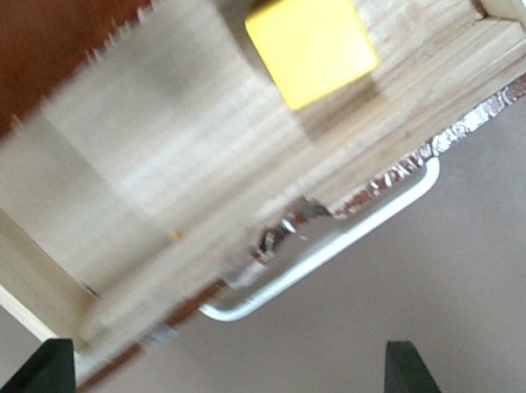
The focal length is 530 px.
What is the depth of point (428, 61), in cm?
28.9
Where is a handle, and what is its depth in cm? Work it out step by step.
Location: (236, 305)
Edge pixels: (213, 318), (439, 171)
Size in the image = √((439 − 213)² + (318 − 171)²) = 270 px
Actual size ≈ 16.6 cm
Depth = focal length × actual size ÷ size in the image = 530 × 16.6 ÷ 270 = 32.6 cm
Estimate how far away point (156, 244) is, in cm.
33.6
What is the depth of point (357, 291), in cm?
47.9
